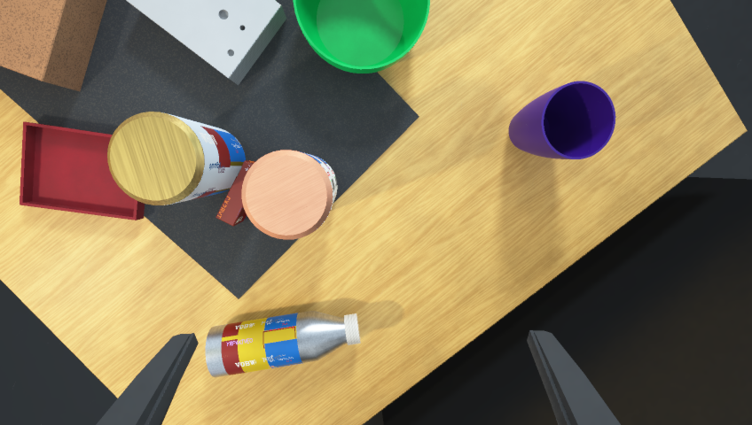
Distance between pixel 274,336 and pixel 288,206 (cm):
16cm
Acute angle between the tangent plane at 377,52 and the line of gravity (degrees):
90°
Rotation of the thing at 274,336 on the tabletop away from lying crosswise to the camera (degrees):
8°
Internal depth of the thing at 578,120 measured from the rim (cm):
9cm
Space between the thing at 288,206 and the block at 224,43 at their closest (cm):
9cm
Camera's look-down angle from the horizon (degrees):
82°
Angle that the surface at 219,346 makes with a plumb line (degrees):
58°
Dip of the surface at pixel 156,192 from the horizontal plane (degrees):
0°
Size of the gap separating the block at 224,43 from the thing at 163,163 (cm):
5cm
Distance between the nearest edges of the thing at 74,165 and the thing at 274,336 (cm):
13cm
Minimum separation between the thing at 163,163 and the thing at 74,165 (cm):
3cm
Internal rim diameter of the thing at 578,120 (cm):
6cm
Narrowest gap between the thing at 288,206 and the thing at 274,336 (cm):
9cm
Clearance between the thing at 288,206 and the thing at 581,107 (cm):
18cm
